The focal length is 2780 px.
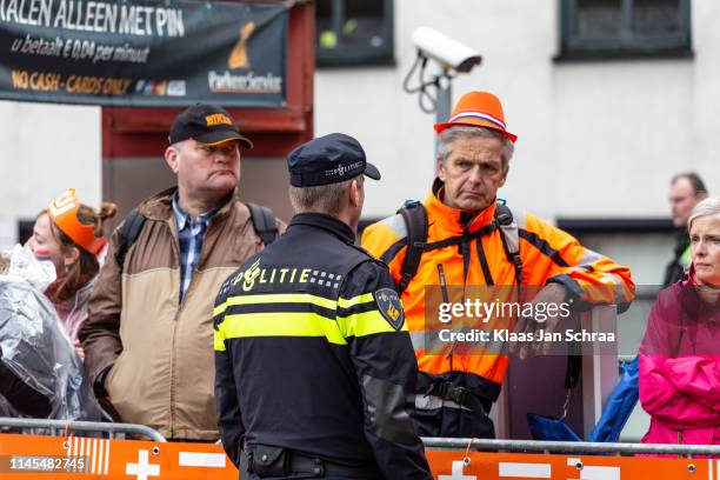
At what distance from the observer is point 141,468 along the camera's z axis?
1114 centimetres

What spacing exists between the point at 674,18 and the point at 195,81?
1188cm

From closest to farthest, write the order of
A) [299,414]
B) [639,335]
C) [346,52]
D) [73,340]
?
1. [299,414]
2. [639,335]
3. [73,340]
4. [346,52]

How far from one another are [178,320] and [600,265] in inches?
84.3

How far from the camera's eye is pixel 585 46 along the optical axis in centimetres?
2811

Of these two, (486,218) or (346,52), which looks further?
(346,52)

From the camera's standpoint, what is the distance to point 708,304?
10311 millimetres

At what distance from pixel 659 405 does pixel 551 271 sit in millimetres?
951

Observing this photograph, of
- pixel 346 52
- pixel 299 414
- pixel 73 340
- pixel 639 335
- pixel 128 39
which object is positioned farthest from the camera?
pixel 346 52

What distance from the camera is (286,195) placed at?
55.5ft

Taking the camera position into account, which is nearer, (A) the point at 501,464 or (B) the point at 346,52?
(A) the point at 501,464

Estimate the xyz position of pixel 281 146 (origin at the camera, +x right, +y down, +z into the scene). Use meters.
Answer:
(-0.49, -0.58, 17.32)

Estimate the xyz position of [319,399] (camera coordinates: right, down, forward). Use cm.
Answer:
(-13, 50, 875)

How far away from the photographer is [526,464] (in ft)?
33.5

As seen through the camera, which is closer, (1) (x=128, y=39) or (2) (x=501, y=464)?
(2) (x=501, y=464)

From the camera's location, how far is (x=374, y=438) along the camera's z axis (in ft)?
28.2

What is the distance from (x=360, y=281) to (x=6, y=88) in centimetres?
705

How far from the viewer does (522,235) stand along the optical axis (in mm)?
10816

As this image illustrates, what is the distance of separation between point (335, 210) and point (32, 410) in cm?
333

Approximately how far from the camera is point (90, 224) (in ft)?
44.7

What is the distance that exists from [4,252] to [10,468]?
6.67 feet

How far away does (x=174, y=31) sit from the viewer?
55.4ft

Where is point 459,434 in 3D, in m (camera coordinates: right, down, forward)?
(0.37, 0.73, 10.41)
